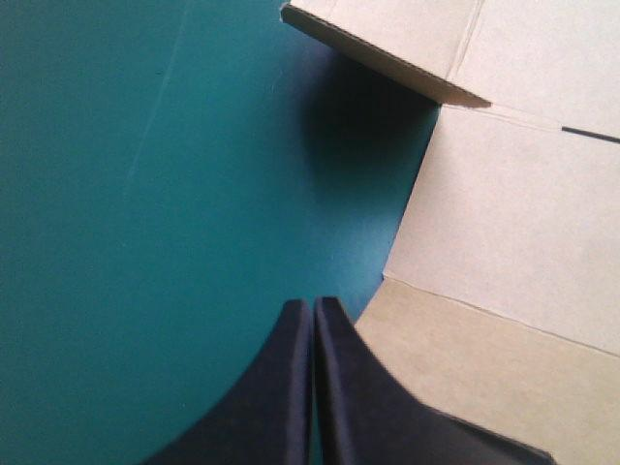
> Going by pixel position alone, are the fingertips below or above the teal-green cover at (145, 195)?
The fingertips appear below the teal-green cover at (145, 195) in the shot.
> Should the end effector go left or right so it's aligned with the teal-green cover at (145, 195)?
Aligning the TCP with the teal-green cover at (145, 195) requires a shift to the left.
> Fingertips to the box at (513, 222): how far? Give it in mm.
Measured from the fingertips, the box at (513, 222) is 138 millimetres away.
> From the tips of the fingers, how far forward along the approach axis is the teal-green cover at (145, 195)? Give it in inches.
The forward distance from the fingertips along the approach axis to the teal-green cover at (145, 195) is 5.6 inches.
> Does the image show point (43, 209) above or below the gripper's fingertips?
Point (43, 209) appears above the gripper's fingertips in the image.
